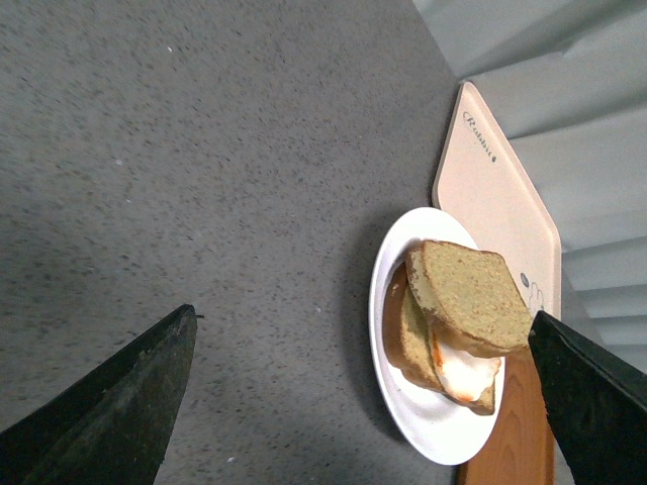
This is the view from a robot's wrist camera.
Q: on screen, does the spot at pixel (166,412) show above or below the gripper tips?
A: below
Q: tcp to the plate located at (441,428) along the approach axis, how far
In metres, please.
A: 0.138
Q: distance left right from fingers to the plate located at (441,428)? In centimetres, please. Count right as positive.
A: +9.0
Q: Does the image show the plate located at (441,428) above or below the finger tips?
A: below
